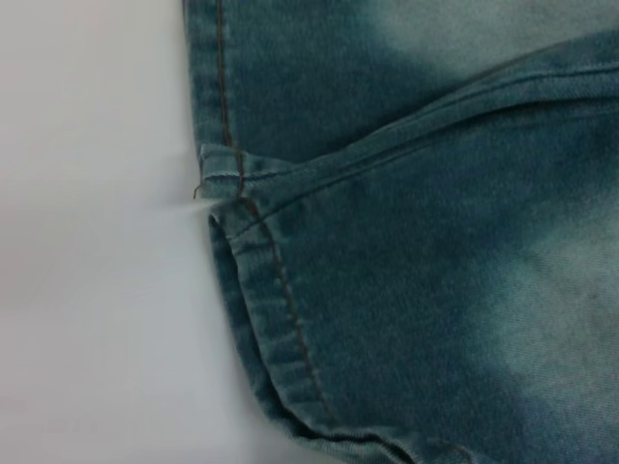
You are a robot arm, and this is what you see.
What's the camera's distance to the surface at <189, 213>?
Answer:
232 millimetres.
Please tell me the depth of the surface at <432, 248> as seen from the camera.
Answer:
225 millimetres.
the depth at the surface at <601, 307>?
Answer:
216 millimetres.
